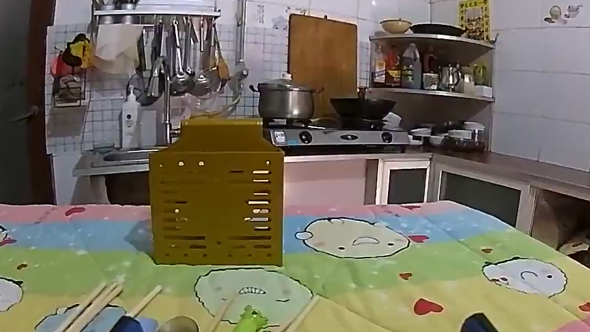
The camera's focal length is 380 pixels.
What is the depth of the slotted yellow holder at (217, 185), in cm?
43.5
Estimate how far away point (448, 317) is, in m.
0.31
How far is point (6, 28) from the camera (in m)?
1.24
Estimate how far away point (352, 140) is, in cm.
159.7
